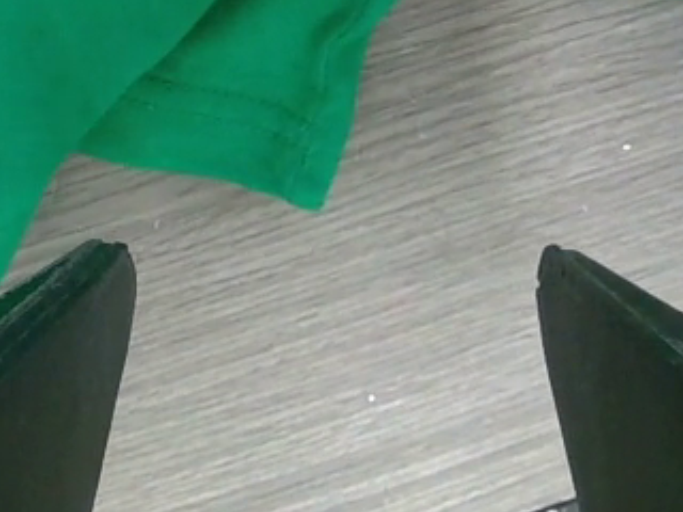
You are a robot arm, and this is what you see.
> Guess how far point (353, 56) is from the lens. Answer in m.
0.179 m
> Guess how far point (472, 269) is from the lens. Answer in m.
0.216 m
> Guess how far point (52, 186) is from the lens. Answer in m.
0.190 m
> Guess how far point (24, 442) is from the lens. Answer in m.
0.102 m
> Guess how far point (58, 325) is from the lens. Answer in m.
0.111 m
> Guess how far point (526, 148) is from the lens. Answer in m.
0.203 m
